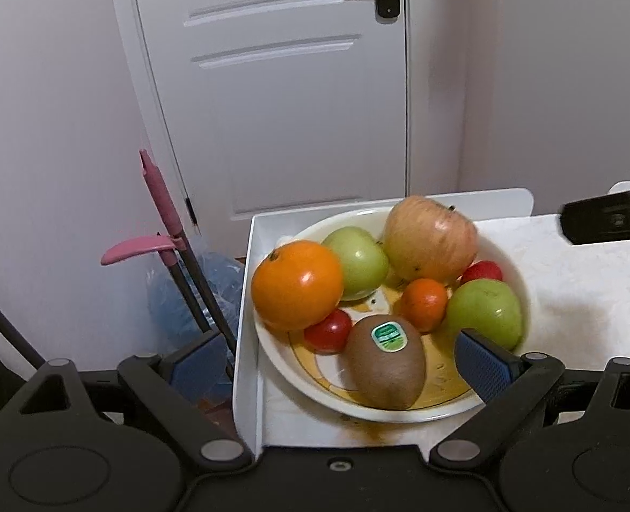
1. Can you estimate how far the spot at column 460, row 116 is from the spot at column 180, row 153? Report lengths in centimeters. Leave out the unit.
92.3
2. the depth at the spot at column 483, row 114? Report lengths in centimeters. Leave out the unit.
103.7
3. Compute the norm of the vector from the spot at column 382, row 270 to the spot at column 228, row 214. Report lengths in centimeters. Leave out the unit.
118.5
